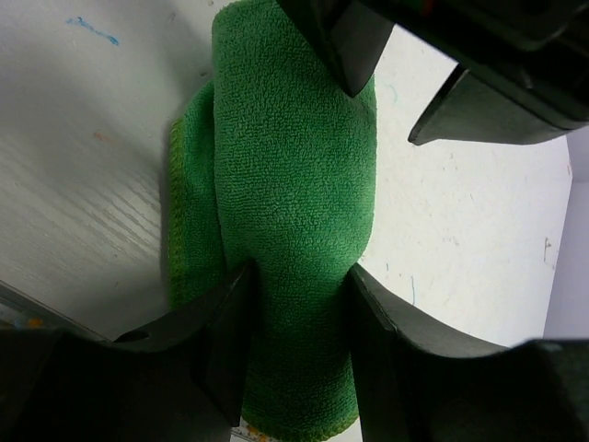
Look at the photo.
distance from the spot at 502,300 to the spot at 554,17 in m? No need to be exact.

0.48 meters.

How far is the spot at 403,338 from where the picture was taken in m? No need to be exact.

0.07 meters.

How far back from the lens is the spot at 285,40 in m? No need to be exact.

0.12 meters.

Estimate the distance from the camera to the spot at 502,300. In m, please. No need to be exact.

0.45 meters.

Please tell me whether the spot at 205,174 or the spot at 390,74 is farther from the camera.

The spot at 390,74.

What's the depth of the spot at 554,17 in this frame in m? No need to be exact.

0.04 meters.

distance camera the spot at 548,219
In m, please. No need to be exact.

0.62 meters.

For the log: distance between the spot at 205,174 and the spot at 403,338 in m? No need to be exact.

0.11 meters.

